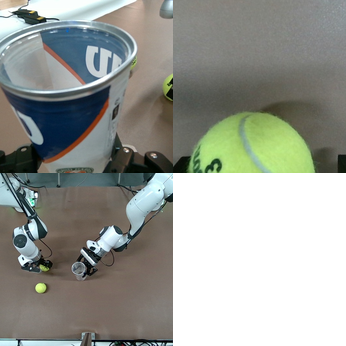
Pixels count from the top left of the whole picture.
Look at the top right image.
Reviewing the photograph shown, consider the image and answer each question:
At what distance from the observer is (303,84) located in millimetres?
161

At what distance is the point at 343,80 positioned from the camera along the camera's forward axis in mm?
156

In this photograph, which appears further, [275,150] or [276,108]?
[276,108]

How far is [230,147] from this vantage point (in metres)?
0.117

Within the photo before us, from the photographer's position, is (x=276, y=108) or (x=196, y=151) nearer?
(x=196, y=151)

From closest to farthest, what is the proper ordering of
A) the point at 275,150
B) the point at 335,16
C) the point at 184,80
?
1. the point at 275,150
2. the point at 335,16
3. the point at 184,80

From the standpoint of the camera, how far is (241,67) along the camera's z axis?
0.166 meters

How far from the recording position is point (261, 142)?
118mm

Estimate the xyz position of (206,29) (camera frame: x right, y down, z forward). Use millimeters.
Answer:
(-34, -37, 166)

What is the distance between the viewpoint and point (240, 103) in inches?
6.65

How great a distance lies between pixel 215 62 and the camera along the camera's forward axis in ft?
0.552

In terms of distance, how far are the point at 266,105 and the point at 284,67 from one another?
0.027m

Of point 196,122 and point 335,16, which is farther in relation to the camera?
point 196,122

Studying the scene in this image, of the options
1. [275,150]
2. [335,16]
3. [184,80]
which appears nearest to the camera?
[275,150]

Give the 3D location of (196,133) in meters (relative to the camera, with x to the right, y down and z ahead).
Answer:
(-0.042, 0.031, 0.177)

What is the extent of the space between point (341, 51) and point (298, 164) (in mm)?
75

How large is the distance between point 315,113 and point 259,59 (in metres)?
0.051

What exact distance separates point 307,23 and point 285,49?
0.072 ft

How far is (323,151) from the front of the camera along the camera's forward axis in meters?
0.164

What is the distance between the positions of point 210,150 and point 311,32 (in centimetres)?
9.1

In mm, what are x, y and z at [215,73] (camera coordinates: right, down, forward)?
(-28, -9, 169)

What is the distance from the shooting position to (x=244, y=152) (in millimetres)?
115

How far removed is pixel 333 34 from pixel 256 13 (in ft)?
0.166
